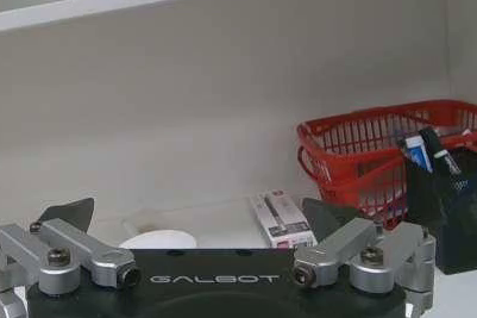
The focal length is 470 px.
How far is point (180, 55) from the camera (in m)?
0.711
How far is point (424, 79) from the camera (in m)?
0.712
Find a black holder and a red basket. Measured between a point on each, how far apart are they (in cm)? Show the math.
Black holder: pixel (463, 207), depth ≈ 47.0 cm
Red basket: pixel (362, 132), depth ≈ 71.6 cm
Difference in the image plane ≈ 6.0 cm
Depth difference = 71.6 - 47.0 = 24.6 cm
Straight-line distance = sqrt(difference in the image plane^2 + depth difference^2) = sqrt(6.0^2 + 24.6^2) = 25.3 cm
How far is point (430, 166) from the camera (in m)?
0.512
